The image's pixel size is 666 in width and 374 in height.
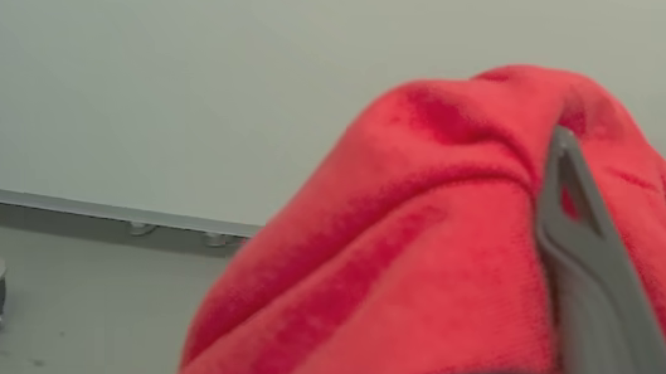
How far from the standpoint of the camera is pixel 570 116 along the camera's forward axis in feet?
0.33

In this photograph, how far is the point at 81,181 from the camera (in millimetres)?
838

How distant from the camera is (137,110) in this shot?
759 mm

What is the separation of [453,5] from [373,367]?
1.888 ft

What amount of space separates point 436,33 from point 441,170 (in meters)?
0.56

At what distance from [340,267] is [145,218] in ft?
2.61

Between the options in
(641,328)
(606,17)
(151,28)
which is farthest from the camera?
(151,28)

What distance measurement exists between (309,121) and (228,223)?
0.612 feet

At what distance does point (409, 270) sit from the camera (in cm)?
7.9

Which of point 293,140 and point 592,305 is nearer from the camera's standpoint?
point 592,305

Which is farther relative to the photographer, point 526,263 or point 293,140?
point 293,140

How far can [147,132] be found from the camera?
775mm

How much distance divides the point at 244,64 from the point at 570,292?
65.1 cm

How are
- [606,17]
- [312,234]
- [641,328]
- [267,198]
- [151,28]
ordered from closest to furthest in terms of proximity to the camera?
[641,328]
[312,234]
[606,17]
[151,28]
[267,198]

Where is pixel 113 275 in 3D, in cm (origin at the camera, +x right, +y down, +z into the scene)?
(-25.7, 10.2, 87.1)

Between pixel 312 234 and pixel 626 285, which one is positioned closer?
pixel 626 285

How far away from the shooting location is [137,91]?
0.74 meters

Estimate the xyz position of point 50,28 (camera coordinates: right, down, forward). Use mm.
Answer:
(-290, -170, 723)

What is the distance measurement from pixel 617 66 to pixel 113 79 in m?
0.55

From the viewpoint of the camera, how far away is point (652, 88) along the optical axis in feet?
1.95

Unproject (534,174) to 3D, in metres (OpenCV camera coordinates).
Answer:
(0.029, -0.001, 0.086)

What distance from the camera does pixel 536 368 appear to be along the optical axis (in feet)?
0.22

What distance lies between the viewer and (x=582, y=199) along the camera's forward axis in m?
0.08
